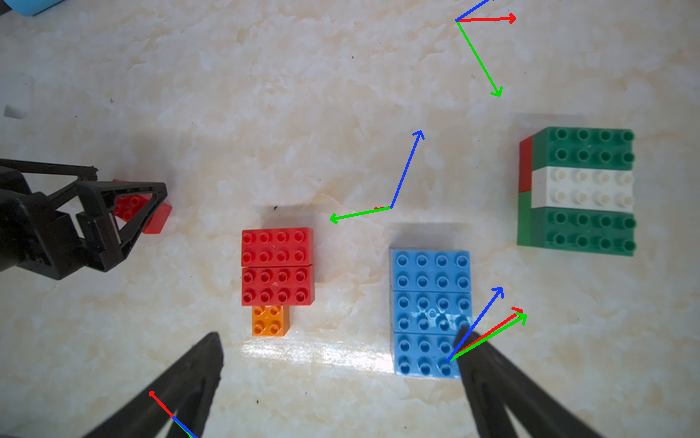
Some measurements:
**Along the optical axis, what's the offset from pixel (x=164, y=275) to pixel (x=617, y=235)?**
Estimated -3.1 in.

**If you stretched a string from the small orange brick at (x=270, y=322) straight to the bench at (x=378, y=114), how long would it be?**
~9.0 in

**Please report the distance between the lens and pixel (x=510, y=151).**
I'd estimate 9.8 in.

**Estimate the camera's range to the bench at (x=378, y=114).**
About 10.4 in from the camera.

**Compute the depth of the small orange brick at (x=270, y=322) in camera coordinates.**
9.3 in.

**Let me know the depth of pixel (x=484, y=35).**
10.3 in from the camera.

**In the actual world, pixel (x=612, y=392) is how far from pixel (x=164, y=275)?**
I'd say 17.8 in.

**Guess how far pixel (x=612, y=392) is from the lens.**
It's about 8.7 in away.

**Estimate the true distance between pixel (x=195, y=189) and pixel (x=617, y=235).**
approx 15.6 in

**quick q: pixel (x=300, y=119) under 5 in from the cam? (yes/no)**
No

